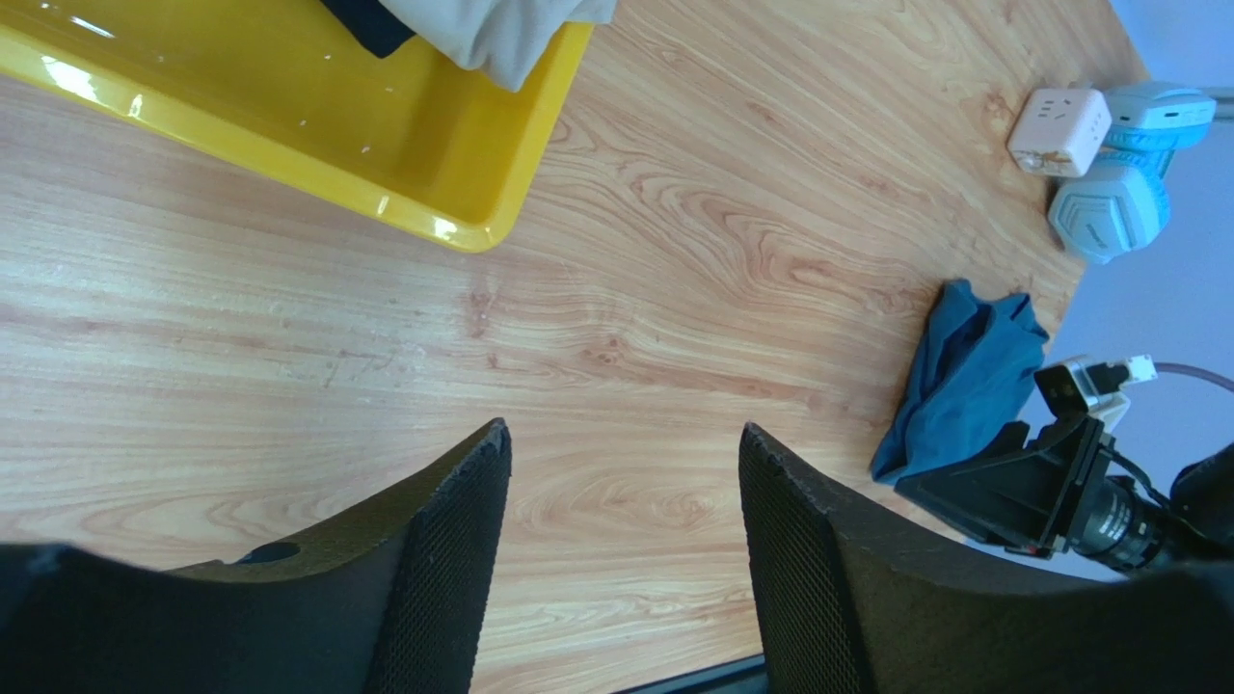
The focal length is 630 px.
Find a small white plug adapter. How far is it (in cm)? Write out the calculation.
Position in the image: (1060, 131)
Edges: (1022, 113), (1099, 148)
Size in pixels = √((1099 − 1022)² + (148 − 113)²) = 85 px
Real size ≈ 7.2 cm
Distance from the camera = focal length × real size ÷ size in pixels = 630 × 7.2 ÷ 85 = 53.4 cm
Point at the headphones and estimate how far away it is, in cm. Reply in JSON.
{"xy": [1112, 203], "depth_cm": 59.3}
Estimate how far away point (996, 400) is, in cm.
66.4
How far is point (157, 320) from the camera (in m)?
0.25
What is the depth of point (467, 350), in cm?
32.8
